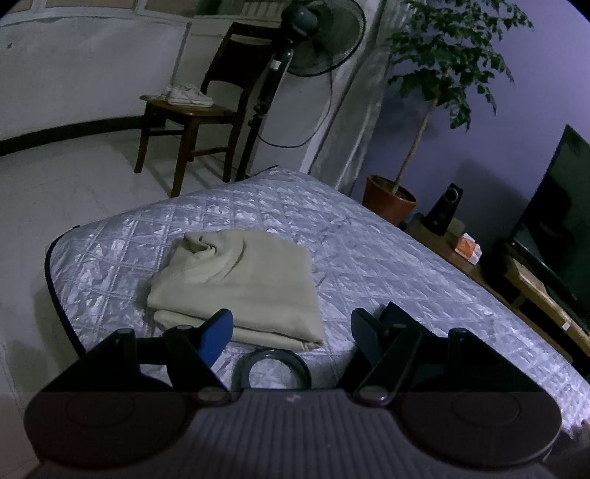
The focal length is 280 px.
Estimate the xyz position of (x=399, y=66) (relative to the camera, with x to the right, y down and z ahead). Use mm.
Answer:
(516, -892, 1015)

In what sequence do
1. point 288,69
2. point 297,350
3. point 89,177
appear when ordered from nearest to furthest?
point 297,350, point 288,69, point 89,177

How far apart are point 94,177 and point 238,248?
1.349 meters

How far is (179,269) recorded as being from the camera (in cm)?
26.6

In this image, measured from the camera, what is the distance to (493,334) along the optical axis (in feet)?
1.429

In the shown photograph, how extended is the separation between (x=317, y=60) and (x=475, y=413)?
3.835ft

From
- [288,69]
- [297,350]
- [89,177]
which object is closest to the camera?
[297,350]

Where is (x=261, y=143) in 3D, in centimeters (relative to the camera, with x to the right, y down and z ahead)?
(-14.5, -53.0, 123.9)

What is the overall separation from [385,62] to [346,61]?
16.9cm

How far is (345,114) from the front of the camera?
3.560 ft

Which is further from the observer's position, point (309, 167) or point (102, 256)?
point (309, 167)

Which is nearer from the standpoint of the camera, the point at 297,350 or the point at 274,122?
the point at 297,350

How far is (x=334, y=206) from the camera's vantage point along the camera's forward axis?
0.641 metres

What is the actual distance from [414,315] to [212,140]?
1612mm

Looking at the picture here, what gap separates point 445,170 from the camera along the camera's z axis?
3.993 ft

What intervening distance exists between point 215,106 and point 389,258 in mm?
1149

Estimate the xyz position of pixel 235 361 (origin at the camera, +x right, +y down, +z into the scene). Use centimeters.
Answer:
(-5.5, 10.5, 25.1)

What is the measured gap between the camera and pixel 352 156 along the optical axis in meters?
1.148

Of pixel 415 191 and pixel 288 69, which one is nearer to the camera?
pixel 288 69

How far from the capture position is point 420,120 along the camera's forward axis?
3.948 feet

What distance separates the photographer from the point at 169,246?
0.350 meters

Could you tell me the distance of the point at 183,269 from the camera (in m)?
0.266

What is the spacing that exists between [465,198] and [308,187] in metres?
1.008
